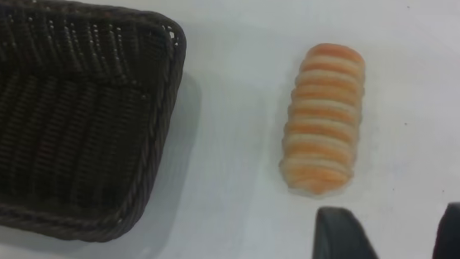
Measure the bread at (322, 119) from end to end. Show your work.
Actual size ≈ 14.4 cm
Opposite edges: (313, 195), (333, 43)
Size in pixels = √((333 − 313)² + (195 − 43)²) = 153 px
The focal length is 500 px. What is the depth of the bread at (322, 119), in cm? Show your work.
Depth = focal length × actual size / size in pixels = 500 × 14.4 / 153 = 47.1 cm
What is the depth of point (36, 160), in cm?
47.6
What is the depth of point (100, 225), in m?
0.351
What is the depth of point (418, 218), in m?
0.429
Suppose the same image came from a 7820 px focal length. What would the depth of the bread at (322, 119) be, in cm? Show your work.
Depth = focal length × actual size / size in pixels = 7820 × 14.4 / 153 = 736.0 cm
